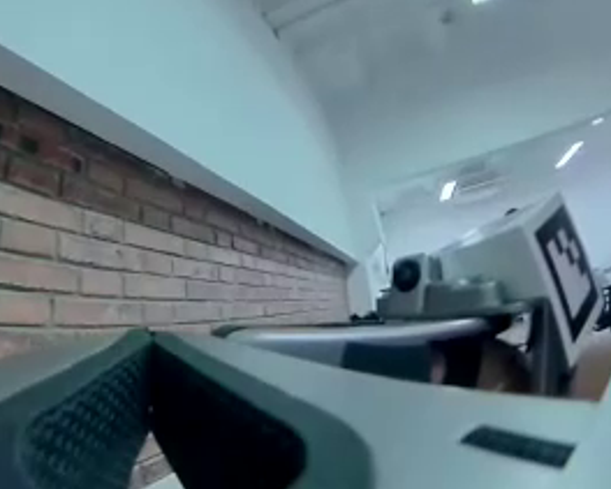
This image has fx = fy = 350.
Tell me which of point (373,172) and point (389,365) sits nearer to the lens.
Answer: Point (389,365)
Depth to point (410,371), please. Answer in m.
Answer: 0.131 meters
Can you tell how much farther the camera is from point (348,149) than from point (8,130)? Answer in m.
Answer: 3.209 meters
Could you check if point (461,302) is closer to the camera than 0.3 meters?
Answer: Yes
I'm wondering how far point (410,371) is from point (8,130). Answer in m.
Answer: 0.636 meters
Point (137,346) is how far from the camera? Answer in m.
Answer: 0.098 meters
